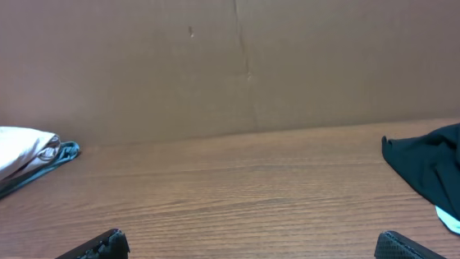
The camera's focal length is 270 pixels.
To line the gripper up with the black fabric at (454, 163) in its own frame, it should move 0.30 m to the right and 0.11 m down.
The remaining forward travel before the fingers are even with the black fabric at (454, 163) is 0.28 m.
